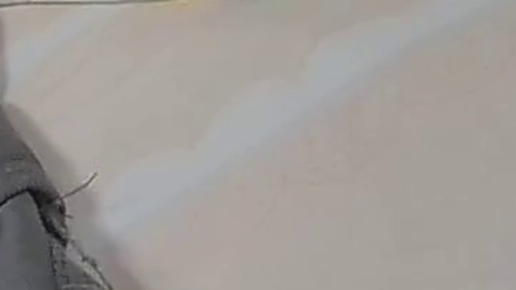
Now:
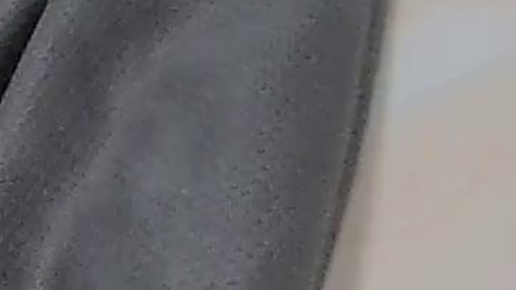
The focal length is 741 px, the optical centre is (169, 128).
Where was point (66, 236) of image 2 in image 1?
out of view
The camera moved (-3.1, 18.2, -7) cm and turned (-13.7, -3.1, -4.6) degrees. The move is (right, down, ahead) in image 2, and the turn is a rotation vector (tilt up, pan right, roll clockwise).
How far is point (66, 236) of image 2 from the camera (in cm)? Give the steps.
Same point in image 1: out of view, so can't triangulate
Depth by eye ~ 11.6 cm
